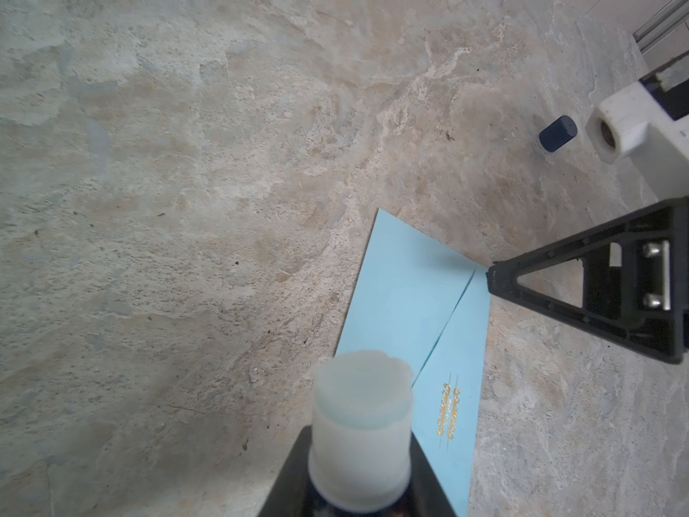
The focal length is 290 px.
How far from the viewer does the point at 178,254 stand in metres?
0.16

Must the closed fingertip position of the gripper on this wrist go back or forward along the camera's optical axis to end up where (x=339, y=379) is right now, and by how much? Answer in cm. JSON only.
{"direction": "back", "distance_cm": 2.6}

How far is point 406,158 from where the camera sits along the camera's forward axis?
0.803ft

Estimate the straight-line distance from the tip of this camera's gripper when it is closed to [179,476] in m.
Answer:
0.10

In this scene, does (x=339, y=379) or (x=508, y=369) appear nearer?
(x=339, y=379)

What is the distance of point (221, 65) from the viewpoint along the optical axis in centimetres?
21.0

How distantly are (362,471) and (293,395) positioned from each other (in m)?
0.11

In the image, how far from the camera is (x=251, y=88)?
0.21 metres

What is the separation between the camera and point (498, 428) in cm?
19.6

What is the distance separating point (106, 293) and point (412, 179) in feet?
0.70

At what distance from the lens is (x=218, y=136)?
7.58 inches

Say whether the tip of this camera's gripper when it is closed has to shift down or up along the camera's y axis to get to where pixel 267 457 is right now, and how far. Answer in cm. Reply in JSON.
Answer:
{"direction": "down", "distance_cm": 4.0}

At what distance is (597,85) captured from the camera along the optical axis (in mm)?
421

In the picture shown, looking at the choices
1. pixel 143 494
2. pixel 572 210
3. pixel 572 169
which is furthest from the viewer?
pixel 572 169

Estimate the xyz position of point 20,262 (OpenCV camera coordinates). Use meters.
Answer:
(-0.151, 0.002, 0.138)

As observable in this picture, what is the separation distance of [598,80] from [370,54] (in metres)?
0.39

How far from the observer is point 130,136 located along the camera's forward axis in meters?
0.17

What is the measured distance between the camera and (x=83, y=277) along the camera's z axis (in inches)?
5.68

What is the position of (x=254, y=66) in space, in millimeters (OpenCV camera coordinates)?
(-65, -130, 220)

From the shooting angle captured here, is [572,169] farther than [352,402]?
Yes

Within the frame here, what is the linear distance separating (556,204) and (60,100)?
40.2 centimetres

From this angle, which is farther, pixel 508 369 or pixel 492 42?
pixel 492 42

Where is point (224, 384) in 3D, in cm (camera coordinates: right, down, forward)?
(-6.3, 6.2, 14.9)

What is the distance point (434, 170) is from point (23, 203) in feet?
0.86

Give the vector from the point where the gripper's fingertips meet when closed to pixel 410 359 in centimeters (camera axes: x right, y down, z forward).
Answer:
(4.3, 0.8, 9.7)

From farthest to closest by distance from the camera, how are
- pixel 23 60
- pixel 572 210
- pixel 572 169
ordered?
pixel 572 169 > pixel 572 210 > pixel 23 60

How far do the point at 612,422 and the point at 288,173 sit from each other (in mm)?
329
